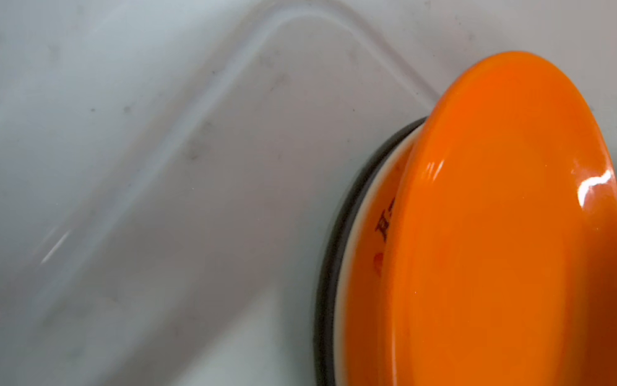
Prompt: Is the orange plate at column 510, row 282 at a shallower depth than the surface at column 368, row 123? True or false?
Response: True

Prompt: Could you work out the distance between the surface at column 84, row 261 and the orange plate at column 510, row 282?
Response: Approximately 12.4 cm

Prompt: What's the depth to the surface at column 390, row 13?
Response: Approximately 17.1 cm

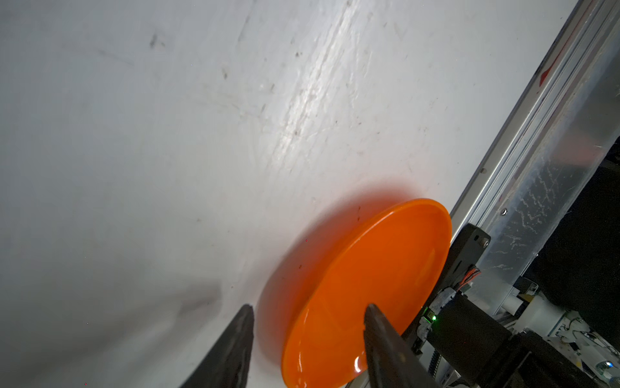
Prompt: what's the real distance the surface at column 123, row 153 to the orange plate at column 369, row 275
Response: Approximately 15.0 cm

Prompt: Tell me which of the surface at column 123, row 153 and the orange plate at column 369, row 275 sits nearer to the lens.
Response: The surface at column 123, row 153

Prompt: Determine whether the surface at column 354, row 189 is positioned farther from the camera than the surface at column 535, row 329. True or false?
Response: False

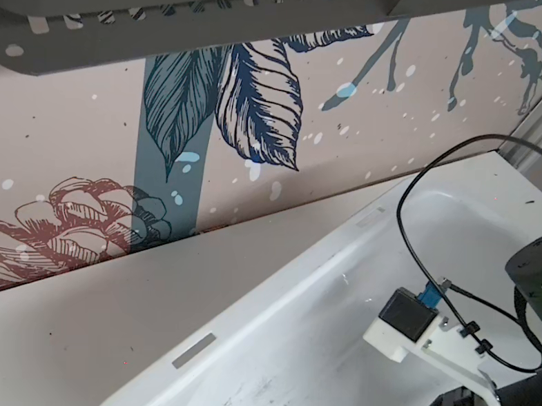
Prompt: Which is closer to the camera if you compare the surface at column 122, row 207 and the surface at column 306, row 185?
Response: The surface at column 122, row 207

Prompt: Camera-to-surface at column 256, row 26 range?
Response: Approximately 22.4 cm

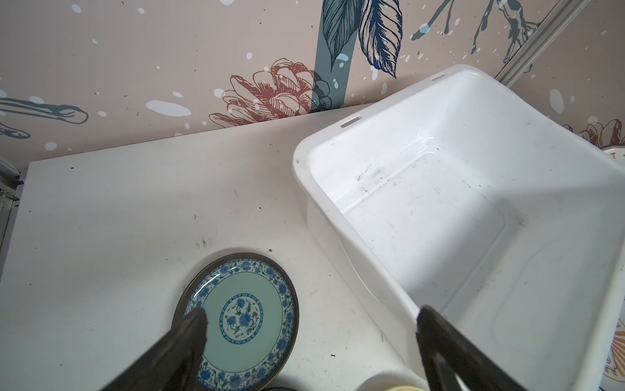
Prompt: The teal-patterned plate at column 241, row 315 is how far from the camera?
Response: Approximately 28.7 cm

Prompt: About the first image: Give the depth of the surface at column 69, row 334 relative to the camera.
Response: Approximately 11.8 cm

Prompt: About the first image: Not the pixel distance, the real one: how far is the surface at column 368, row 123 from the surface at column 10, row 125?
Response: Approximately 9.8 cm

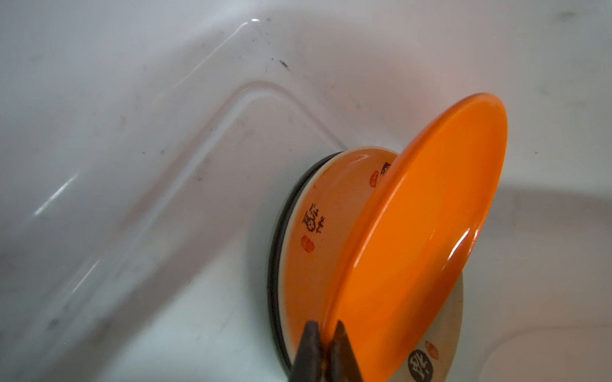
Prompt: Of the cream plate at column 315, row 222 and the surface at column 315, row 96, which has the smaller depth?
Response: The cream plate at column 315, row 222

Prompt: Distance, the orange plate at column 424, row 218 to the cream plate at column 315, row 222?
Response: Approximately 6.2 cm

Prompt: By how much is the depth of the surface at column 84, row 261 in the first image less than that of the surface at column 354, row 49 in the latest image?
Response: 4.0 cm

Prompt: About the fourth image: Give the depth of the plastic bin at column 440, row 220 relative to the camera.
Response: Approximately 39.9 cm

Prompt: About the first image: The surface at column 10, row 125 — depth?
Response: Approximately 11.3 cm

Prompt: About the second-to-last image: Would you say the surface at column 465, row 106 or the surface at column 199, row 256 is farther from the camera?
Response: The surface at column 465, row 106

